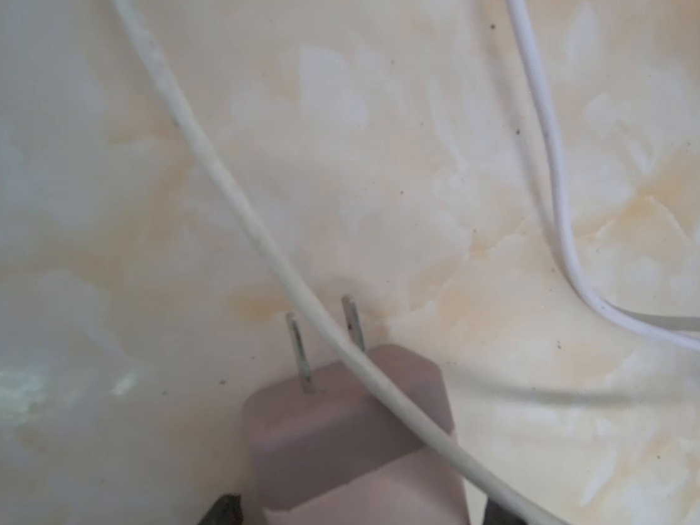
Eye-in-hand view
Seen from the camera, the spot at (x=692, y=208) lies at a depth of 5.5 inches.
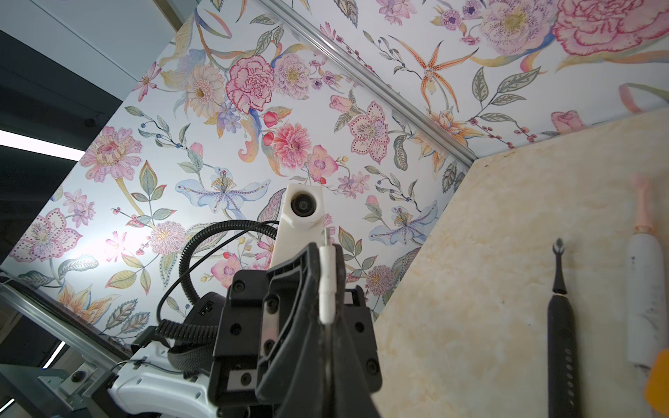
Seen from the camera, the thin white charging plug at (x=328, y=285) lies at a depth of 3.1 inches.
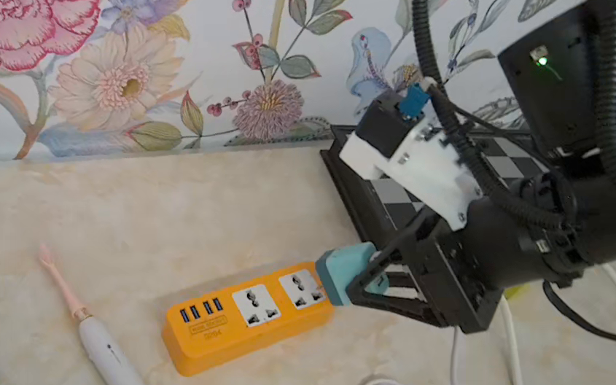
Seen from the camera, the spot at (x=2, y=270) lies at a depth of 14.8 inches.
